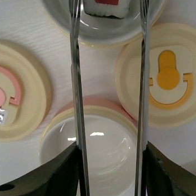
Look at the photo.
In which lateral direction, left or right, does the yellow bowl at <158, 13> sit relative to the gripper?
right
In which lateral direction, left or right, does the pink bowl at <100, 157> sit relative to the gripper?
left
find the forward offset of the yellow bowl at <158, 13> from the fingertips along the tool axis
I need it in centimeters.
9.8
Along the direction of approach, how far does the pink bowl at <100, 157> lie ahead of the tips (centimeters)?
5.5
